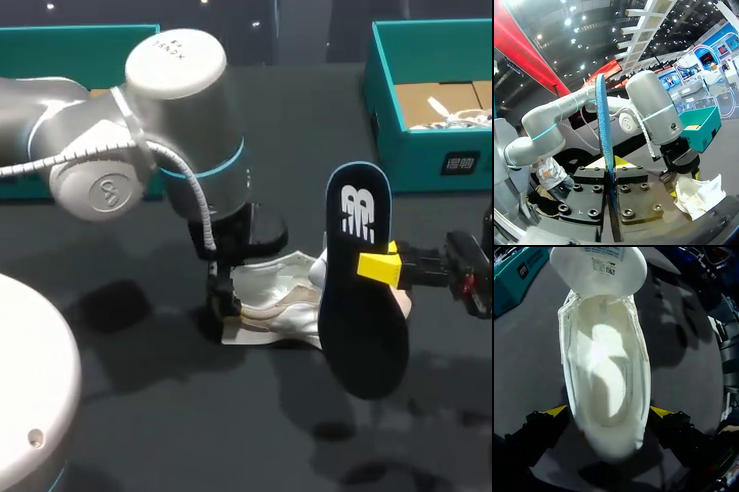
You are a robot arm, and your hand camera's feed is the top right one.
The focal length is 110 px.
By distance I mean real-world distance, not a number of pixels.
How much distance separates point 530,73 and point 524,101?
2.08m

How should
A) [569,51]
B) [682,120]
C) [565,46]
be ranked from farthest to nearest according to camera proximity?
[569,51] > [565,46] > [682,120]

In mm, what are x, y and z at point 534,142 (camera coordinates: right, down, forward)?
(-282, 74, 291)

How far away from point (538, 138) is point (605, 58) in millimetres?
7335

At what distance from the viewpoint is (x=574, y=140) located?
2.55 meters

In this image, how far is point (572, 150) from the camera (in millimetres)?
2577

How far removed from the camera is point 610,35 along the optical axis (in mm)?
4650

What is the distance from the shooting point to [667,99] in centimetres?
23.8

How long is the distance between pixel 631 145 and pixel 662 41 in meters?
8.11

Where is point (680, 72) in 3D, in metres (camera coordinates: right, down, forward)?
(4.421, -3.365, 5.932)

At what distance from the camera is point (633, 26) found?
4.37 metres

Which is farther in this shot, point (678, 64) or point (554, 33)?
point (678, 64)

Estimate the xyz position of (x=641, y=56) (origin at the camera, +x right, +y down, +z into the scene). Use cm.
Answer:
(190.4, -482.8, 684.8)

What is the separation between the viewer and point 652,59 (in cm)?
693.6

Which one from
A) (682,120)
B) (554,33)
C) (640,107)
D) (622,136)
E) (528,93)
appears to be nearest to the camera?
(640,107)

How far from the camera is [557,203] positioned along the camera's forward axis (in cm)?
122.5

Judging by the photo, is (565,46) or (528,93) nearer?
(565,46)

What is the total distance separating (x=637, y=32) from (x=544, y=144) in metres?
7.24

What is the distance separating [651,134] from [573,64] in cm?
690.1

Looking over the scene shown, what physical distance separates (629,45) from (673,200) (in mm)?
7528

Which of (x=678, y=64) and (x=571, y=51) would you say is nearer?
(x=571, y=51)

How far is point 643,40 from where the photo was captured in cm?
550.9

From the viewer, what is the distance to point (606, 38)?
15.617 ft
